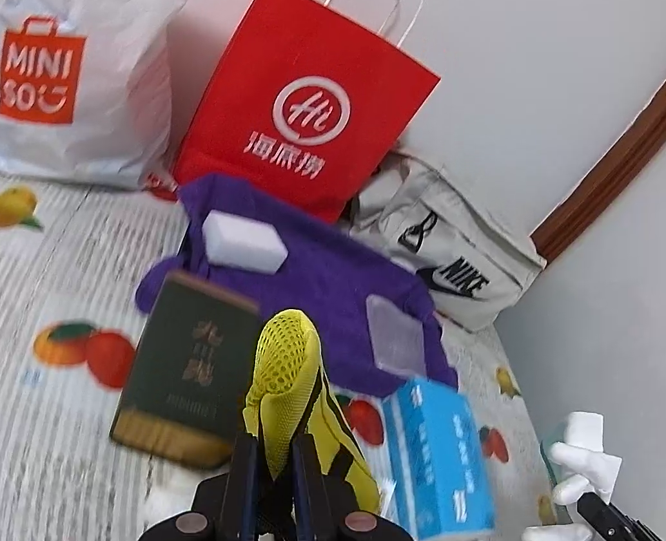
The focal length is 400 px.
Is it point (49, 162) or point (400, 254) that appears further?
point (400, 254)

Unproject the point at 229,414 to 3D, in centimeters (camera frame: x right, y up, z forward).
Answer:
(-6.2, -8.6, 22.1)

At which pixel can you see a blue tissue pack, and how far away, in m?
[439,463], 0.310 m

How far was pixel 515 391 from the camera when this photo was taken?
630mm

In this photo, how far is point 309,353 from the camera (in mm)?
126

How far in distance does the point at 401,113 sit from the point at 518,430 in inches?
19.40

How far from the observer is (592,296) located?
0.697 m

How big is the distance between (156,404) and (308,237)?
0.341 m

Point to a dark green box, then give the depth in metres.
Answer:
(192,371), 0.227 metres

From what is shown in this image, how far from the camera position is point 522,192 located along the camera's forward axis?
736 mm

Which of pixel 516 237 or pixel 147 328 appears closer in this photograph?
pixel 147 328

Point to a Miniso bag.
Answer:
[65, 59]

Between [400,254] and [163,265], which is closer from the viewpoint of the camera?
[163,265]

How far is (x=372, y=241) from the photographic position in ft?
1.845

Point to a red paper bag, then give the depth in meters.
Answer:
[304, 110], 0.424 meters

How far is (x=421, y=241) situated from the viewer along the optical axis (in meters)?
0.542

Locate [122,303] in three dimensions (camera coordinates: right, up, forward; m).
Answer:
(-0.176, -0.023, 0.300)

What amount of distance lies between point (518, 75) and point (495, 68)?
0.048 meters

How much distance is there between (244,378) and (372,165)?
0.343m

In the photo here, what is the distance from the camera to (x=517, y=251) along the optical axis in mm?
601

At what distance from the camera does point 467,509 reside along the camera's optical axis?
288 millimetres
